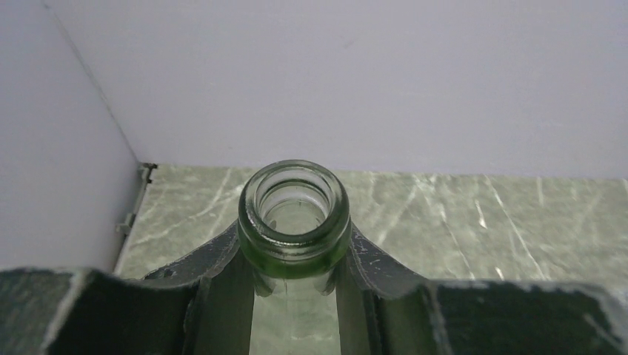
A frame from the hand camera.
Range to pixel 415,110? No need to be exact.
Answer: 17 inches
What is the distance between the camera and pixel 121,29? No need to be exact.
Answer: 14 inches
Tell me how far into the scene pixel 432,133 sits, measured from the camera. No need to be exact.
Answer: 18 inches
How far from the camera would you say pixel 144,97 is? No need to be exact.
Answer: 16 inches
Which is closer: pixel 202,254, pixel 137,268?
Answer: Pixel 202,254
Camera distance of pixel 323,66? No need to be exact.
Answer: 15 inches
